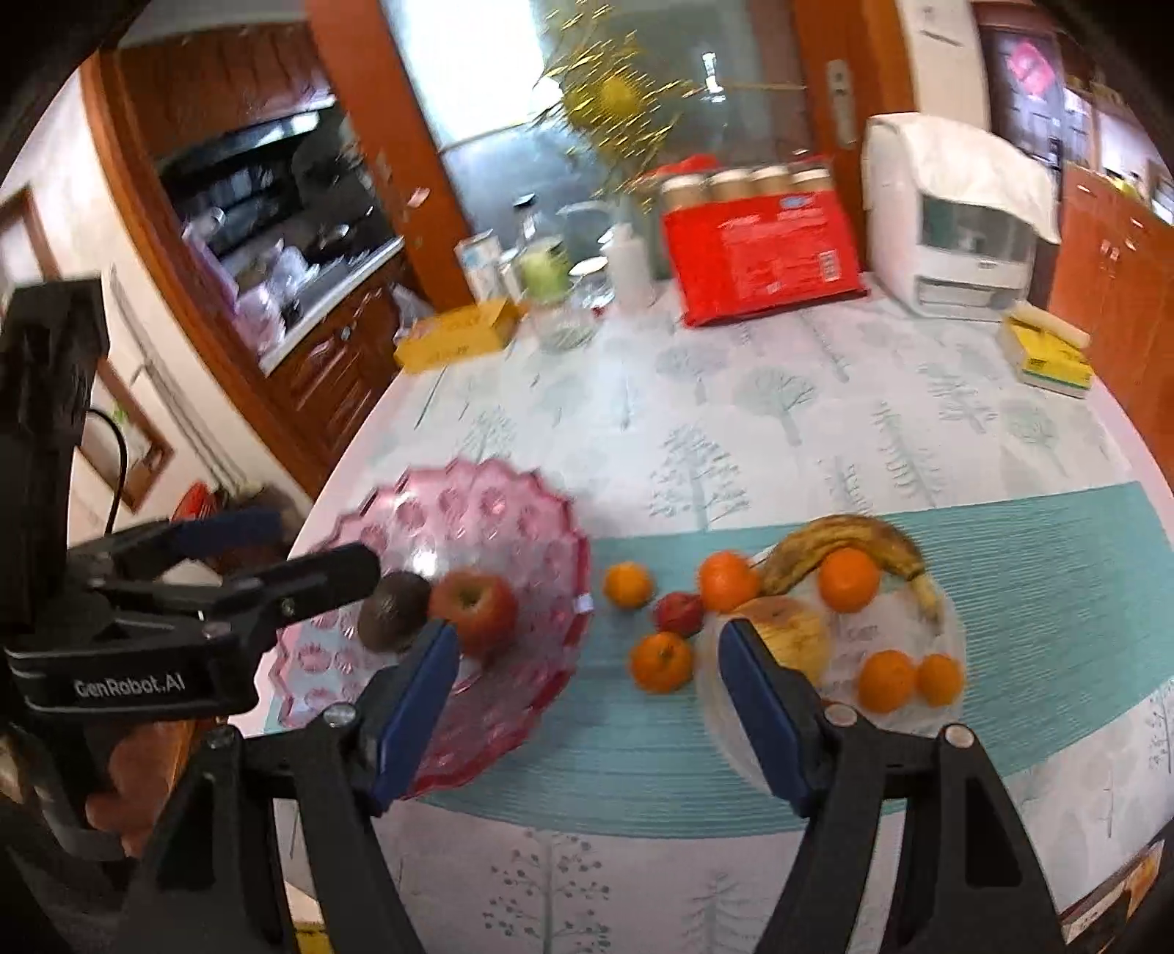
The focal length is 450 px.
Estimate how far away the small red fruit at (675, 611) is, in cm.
30.6
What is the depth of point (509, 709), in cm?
25.7
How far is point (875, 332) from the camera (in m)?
0.47
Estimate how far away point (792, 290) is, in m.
0.50
